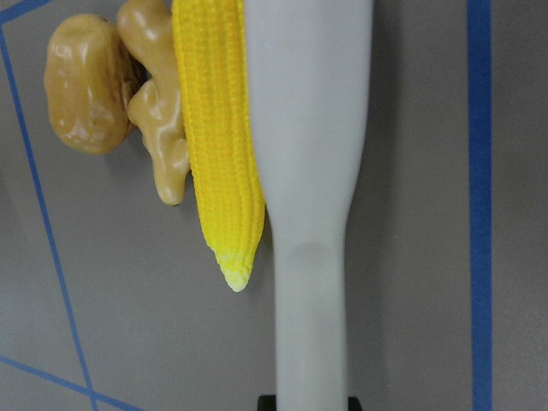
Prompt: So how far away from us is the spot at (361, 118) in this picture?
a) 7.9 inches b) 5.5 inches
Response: b

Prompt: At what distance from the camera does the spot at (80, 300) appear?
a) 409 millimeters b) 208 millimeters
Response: a

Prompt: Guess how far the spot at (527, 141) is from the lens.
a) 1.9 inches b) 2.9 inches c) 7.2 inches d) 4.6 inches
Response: c

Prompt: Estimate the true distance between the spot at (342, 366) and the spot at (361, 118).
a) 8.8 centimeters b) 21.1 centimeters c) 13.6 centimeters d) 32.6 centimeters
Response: a

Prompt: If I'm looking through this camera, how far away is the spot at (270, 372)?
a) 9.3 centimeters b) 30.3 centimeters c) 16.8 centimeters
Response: b

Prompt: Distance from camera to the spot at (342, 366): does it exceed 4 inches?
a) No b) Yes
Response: b

